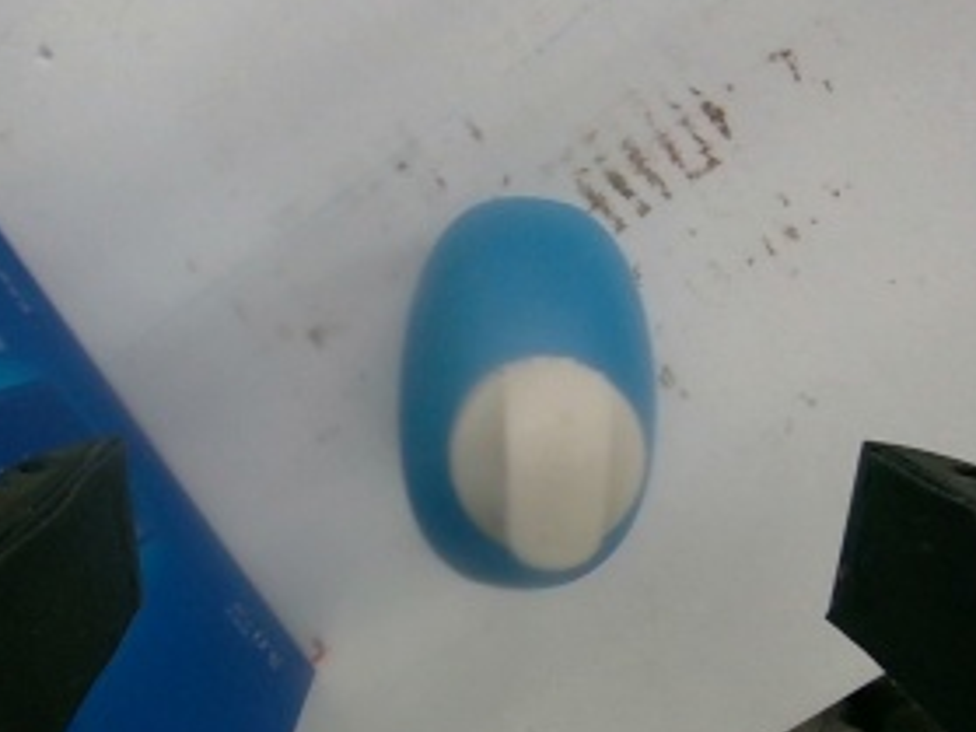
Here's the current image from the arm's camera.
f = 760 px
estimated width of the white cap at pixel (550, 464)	32 mm.
